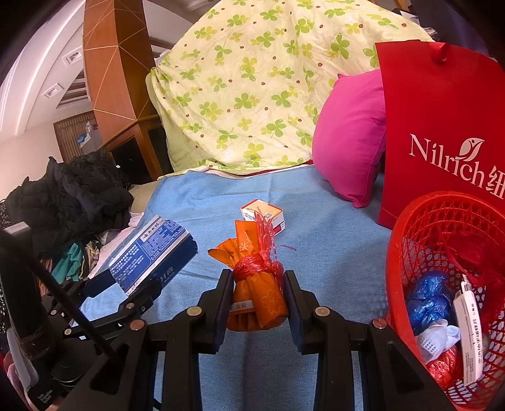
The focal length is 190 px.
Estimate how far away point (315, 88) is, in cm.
65.3
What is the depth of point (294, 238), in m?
0.365
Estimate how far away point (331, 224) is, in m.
0.368
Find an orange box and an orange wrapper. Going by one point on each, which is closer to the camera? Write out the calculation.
Orange box: at (274, 214), depth ~ 36.9 cm
Orange wrapper: at (258, 307), depth ~ 9.3 cm
Depths: 9.3 < 36.9
Answer: orange wrapper
